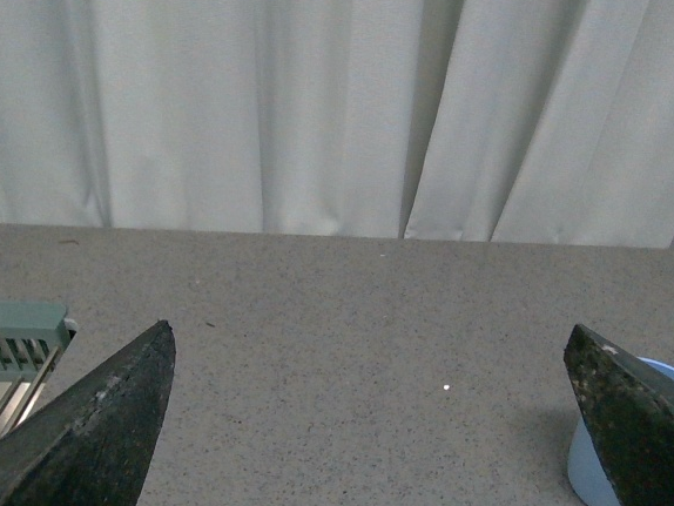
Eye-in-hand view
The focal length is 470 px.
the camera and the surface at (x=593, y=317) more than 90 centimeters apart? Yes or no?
No
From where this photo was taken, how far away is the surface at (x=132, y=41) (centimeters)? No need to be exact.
51 centimeters
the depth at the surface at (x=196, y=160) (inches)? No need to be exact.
23 inches
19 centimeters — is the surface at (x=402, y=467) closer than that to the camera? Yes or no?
No
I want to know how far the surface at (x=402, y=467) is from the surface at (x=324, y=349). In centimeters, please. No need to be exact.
14 centimeters
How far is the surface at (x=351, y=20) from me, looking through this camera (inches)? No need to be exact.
20 inches
